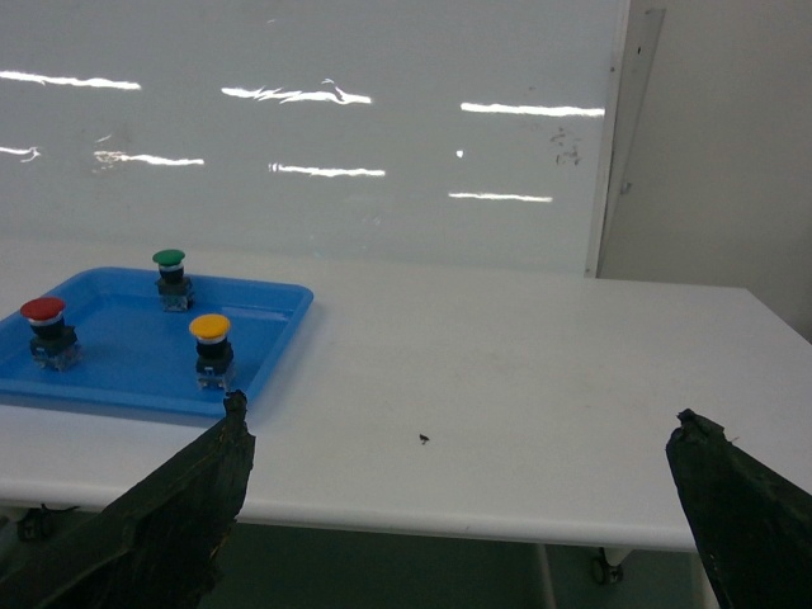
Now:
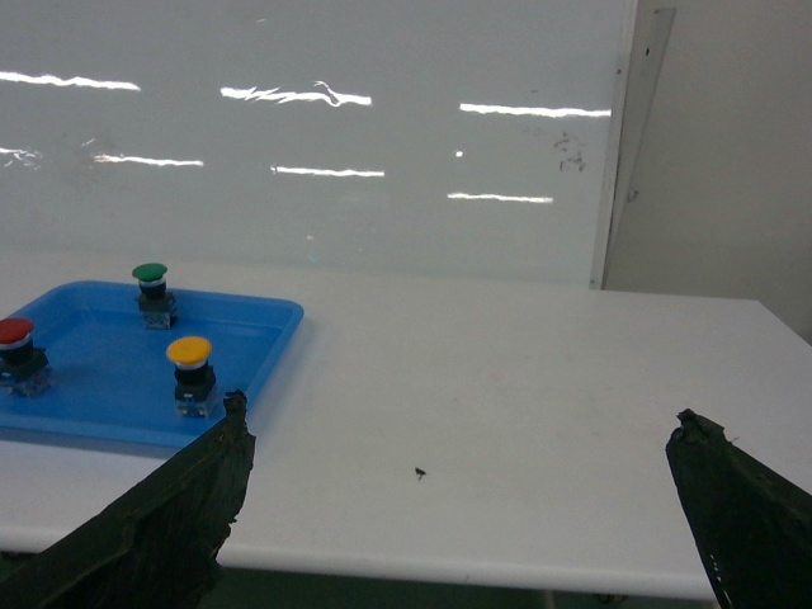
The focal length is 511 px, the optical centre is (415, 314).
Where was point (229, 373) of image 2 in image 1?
[244, 350]
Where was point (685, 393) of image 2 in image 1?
[674, 372]
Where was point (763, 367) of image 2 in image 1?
[748, 348]
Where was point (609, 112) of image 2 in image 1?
[603, 109]
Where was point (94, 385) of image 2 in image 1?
[119, 361]
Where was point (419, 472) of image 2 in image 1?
[423, 438]
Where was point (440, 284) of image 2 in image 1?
[442, 273]
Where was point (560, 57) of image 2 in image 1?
[555, 57]
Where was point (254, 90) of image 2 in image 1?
[263, 89]
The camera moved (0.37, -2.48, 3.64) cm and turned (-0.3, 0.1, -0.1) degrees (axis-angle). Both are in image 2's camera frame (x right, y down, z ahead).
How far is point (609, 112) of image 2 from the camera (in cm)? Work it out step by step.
Same point in image 1: (603, 109)
Lens distortion: small
Without the rotation = (603, 109) rotated by (0.3, -0.1, 0.1) degrees = (603, 106)
Parallax in x = 603 - 609 = -6 px, too small to triangulate
Estimated depth ≈ 75.9 cm
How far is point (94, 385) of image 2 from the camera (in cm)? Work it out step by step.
Same point in image 1: (119, 361)
Lens distortion: small
Without the rotation = (119, 361) rotated by (0.3, -0.1, 0.1) degrees = (118, 358)
Parallax in y = 358 - 385 = -27 px
Pixels from centre = 358 - 314 = 44 px
Depth = (focal length * move down - pixels from centre * move ahead) / parallax = (511 * (-2.48) - 44 * 3.64) / (-27) = (-1267.28 - 160.16) / (-27) = -1427.44 / (-27) = 52.9 cm
